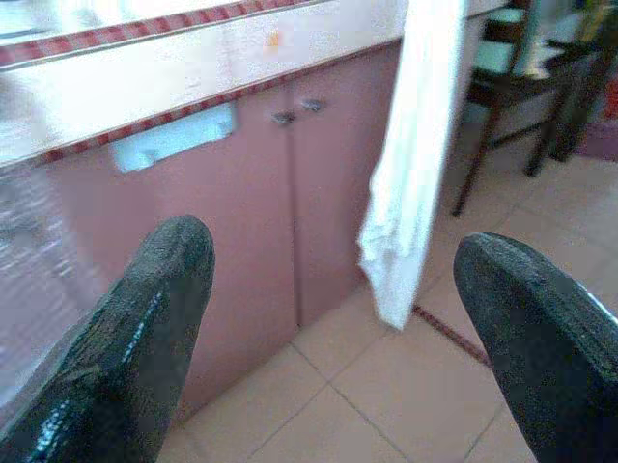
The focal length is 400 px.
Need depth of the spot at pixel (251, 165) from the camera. I'd estimate 0.563 m.
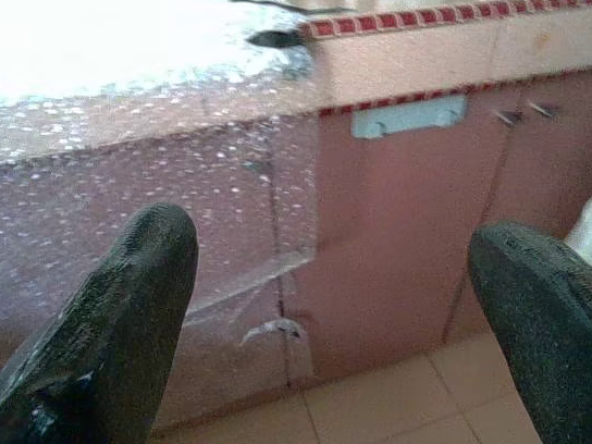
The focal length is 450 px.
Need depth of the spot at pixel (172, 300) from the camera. I'd estimate 0.085 m.
